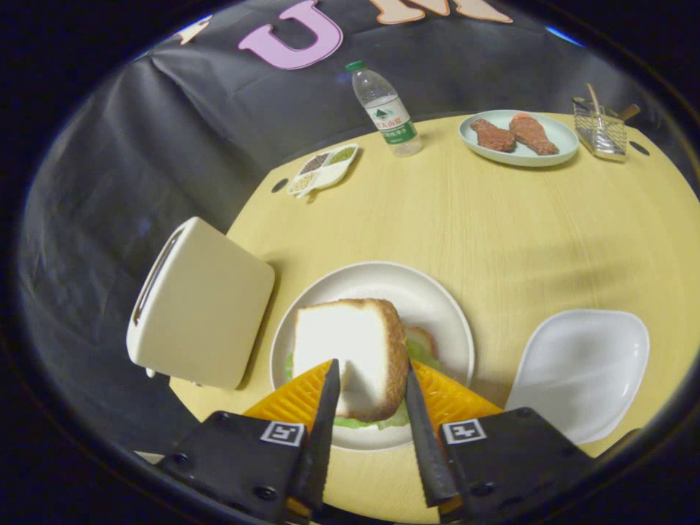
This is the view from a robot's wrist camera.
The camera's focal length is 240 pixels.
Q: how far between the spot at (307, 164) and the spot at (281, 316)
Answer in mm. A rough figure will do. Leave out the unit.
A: 423
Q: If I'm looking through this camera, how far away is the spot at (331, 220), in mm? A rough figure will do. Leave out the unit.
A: 378
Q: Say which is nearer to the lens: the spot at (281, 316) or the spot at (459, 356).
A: spot at (459, 356)
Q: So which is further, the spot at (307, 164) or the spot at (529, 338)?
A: spot at (307, 164)
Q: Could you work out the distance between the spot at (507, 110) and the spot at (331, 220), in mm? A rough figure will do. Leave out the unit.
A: 424
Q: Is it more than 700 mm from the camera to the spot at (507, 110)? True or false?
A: false
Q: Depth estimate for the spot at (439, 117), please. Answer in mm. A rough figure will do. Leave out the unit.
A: 484
